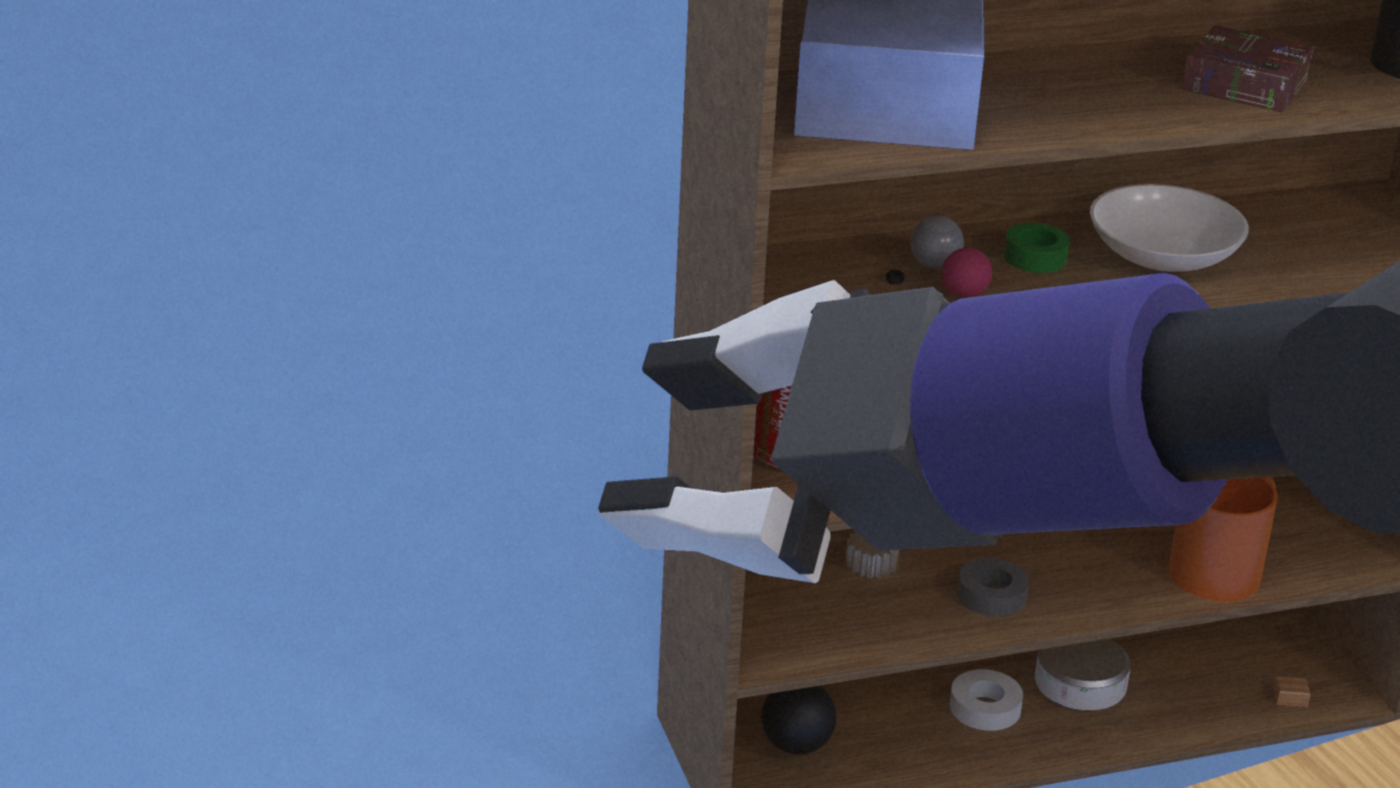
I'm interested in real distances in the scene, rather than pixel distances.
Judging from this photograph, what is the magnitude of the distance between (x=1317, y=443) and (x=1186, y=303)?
69 mm

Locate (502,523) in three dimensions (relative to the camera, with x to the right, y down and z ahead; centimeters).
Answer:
(-20.0, 13.1, 248.0)

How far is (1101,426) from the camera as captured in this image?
2.021 feet

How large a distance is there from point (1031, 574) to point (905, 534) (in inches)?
58.46

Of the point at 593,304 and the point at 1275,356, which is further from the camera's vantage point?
the point at 593,304

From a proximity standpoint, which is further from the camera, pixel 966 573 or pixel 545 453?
pixel 545 453

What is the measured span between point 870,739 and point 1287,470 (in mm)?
1613

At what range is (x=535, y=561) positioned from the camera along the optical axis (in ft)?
7.96

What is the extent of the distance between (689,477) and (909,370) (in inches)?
53.87

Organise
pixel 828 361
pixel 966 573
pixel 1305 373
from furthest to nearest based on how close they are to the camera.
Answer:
pixel 966 573 > pixel 828 361 > pixel 1305 373

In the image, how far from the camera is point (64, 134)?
320.2cm

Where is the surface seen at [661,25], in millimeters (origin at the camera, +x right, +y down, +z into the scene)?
(-57, -542, 3602)

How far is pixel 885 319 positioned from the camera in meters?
0.68

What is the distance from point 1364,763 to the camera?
1.02 metres

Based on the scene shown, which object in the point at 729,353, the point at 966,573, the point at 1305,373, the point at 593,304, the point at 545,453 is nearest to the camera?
the point at 1305,373

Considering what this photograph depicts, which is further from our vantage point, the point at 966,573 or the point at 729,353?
the point at 966,573

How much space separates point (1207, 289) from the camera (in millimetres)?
1972

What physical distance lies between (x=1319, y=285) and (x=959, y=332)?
1405 mm

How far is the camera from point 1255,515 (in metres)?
2.09

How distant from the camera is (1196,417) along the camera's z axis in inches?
24.06

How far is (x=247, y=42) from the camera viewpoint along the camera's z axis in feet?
11.43

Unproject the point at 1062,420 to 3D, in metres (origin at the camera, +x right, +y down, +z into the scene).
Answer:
(0.092, 0.007, 0.623)

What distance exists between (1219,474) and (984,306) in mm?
79
